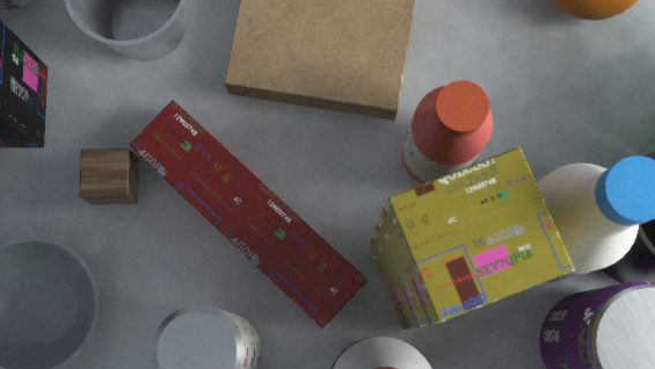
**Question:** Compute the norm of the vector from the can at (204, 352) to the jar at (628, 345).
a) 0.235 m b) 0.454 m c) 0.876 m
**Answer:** a

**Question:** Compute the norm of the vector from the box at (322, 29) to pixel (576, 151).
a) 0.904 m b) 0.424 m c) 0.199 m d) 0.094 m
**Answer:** c

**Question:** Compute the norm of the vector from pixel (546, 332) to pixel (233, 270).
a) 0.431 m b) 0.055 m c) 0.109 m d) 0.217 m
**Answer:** d

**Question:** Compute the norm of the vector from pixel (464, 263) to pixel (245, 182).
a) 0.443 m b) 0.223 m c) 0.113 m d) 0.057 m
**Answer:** b

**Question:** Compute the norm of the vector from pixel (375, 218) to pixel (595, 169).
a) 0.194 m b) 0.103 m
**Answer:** a

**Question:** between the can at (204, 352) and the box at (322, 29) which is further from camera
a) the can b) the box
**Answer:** b

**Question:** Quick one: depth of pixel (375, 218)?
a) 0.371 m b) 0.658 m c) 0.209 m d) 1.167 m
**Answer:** b

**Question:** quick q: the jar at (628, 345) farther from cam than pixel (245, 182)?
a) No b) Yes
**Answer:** a

